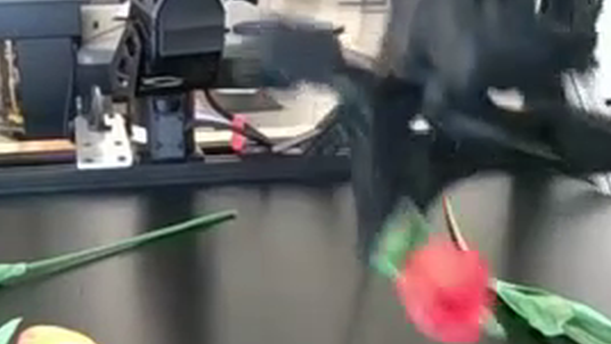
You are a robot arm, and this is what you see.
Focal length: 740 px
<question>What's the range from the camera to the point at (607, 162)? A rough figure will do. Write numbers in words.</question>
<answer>thirty-eight centimetres</answer>
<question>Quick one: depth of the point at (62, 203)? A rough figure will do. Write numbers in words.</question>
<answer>fifty-nine centimetres</answer>
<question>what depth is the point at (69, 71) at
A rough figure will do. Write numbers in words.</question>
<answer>ninety-eight centimetres</answer>
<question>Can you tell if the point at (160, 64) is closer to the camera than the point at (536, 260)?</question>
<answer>no</answer>
